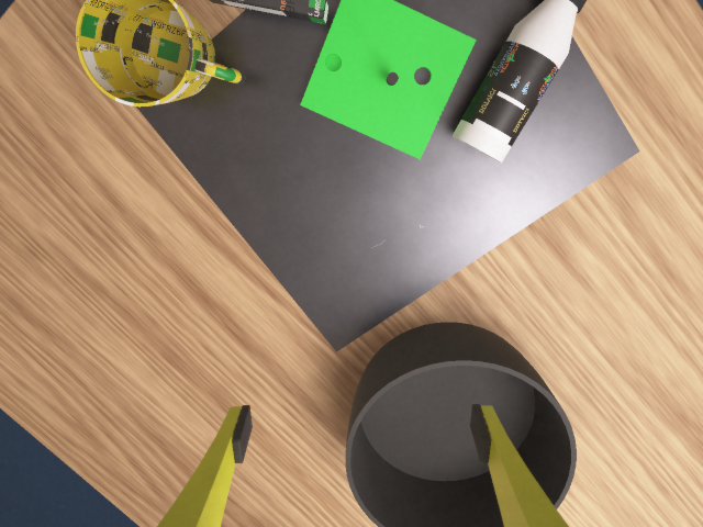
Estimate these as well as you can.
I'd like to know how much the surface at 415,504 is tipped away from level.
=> 86 deg.
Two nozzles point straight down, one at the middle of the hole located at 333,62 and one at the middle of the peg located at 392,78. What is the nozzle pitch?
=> 52 mm.
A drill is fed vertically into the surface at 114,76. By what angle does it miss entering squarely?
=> 85 deg.
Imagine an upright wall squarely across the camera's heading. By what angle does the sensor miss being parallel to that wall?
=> 73 deg.
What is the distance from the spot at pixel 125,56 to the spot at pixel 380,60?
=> 219 mm.
